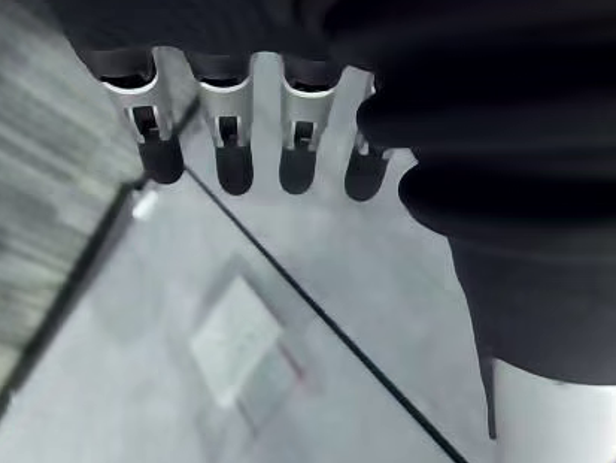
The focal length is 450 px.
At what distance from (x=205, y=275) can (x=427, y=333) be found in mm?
247

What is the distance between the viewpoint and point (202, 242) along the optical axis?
470 mm

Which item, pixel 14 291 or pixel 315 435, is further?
pixel 14 291

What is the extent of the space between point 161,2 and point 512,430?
0.10m

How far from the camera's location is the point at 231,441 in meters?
0.32

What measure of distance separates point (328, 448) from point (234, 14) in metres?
0.25

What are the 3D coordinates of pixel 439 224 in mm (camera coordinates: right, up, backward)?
(20, 1, -73)

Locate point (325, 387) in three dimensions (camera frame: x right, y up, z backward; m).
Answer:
(0.012, -0.103, -0.289)

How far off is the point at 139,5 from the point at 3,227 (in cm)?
63.8

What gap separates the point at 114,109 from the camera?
601 millimetres

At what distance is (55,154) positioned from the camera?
0.59 m

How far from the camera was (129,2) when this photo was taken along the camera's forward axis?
0.08 meters

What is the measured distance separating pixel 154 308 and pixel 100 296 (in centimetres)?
16.3

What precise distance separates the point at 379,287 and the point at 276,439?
0.410 feet

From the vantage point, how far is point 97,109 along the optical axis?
0.59 meters

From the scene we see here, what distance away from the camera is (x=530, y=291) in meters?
0.07

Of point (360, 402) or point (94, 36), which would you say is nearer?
point (94, 36)

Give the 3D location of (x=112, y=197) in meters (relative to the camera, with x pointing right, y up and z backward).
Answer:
(-0.288, 0.050, -0.645)

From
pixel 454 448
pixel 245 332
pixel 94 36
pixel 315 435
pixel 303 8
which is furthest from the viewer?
pixel 245 332

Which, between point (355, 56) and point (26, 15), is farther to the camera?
point (26, 15)

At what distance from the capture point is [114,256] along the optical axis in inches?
24.25

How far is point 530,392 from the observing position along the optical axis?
73 mm

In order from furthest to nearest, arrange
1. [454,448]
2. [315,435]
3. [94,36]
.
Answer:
1. [315,435]
2. [454,448]
3. [94,36]
